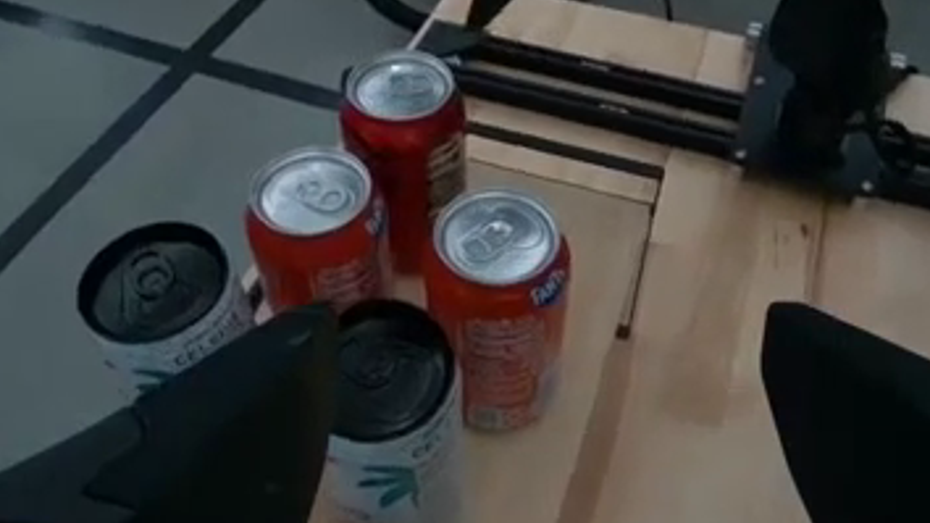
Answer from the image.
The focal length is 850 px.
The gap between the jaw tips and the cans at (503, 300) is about twenty-four centimetres.
